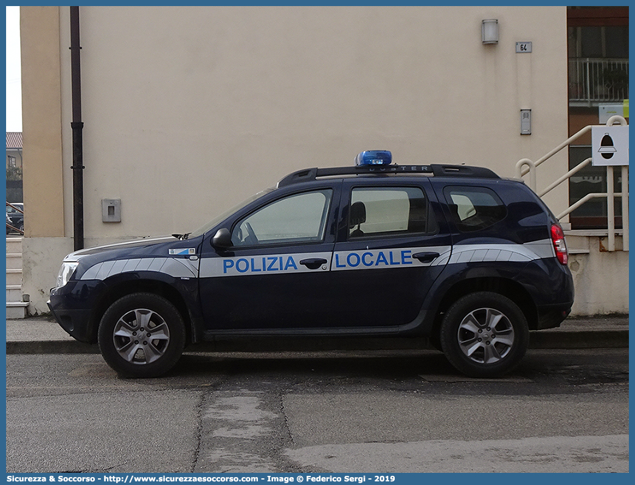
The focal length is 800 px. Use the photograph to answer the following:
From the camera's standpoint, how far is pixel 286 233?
23.2ft

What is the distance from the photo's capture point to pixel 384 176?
728cm

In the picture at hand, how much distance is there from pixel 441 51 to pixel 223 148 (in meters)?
3.43

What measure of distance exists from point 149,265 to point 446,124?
19.7 ft

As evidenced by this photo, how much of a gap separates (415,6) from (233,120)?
3.09m

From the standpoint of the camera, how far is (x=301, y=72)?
11.4 m

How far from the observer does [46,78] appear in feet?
36.3

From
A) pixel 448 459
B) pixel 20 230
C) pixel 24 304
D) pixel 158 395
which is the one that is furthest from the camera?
pixel 20 230

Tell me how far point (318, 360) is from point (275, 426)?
284cm

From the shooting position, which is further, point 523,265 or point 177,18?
point 177,18

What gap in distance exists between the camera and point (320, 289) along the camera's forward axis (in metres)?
6.95

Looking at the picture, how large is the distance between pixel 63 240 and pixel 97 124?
168 cm

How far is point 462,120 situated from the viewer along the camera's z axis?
1155cm

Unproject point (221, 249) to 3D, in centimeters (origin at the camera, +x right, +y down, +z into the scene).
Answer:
(-84, 6, 697)

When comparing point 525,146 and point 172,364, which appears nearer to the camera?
point 172,364

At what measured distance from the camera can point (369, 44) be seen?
11.5 meters

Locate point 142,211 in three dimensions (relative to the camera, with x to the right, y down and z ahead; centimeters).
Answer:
(-247, -43, 1130)

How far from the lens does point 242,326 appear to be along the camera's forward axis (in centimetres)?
696

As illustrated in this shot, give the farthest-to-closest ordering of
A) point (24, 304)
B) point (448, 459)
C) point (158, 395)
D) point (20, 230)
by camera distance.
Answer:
point (20, 230) > point (24, 304) > point (158, 395) > point (448, 459)

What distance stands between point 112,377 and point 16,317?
428 centimetres

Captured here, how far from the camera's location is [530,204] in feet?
23.3

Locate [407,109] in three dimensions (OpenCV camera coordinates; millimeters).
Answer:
(1298, -1918, 11508)

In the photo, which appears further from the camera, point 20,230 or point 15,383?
point 20,230
